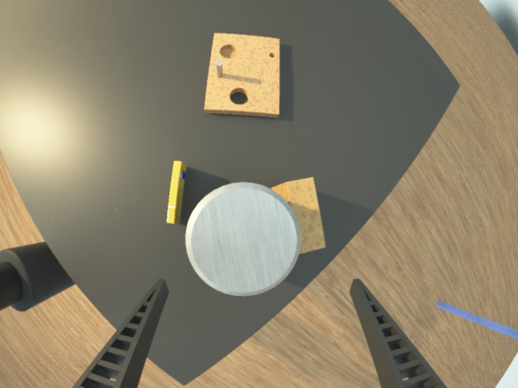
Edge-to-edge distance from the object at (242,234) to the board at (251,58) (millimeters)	87
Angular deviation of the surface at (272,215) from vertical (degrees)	90
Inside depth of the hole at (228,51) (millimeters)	8
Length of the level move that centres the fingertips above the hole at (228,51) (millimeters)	226
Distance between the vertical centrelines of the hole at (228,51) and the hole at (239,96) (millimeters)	64
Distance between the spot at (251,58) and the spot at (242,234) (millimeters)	215
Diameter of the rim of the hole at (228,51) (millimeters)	22
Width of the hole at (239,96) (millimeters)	22
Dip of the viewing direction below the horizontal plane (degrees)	82
